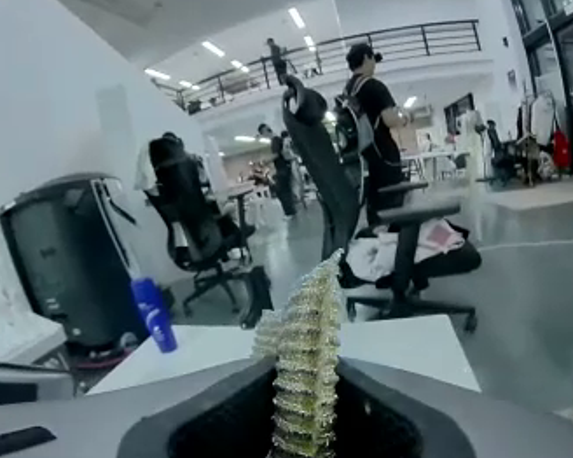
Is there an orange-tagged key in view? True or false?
false
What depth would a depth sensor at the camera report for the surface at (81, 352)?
1.23 meters
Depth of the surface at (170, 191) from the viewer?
1.50 meters
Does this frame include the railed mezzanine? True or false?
true
